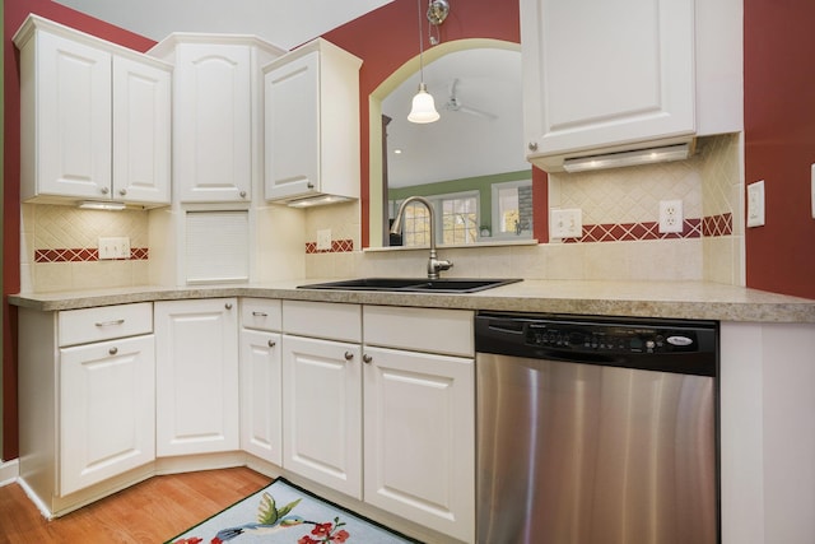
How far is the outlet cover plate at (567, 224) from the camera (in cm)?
180.9
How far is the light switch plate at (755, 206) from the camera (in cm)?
120.9
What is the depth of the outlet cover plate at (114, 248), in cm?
238.9
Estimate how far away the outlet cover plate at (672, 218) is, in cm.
160.6
